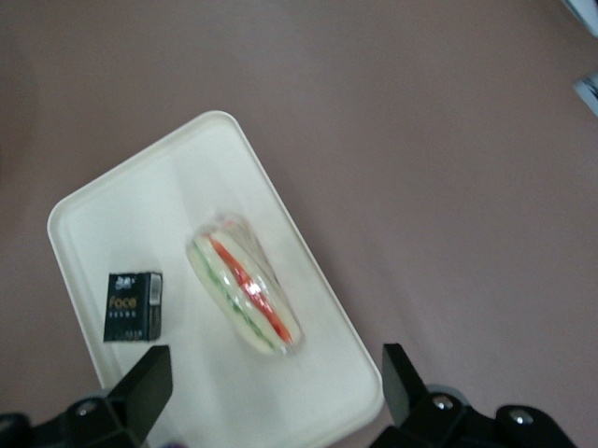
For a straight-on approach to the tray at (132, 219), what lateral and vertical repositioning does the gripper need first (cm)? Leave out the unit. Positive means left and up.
[+20, +2]
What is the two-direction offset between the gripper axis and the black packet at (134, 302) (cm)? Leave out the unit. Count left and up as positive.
[+17, -6]
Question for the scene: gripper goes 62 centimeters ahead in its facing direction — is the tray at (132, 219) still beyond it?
Nope
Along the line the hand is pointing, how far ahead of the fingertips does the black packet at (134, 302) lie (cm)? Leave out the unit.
22
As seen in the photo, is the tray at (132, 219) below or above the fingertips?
Above
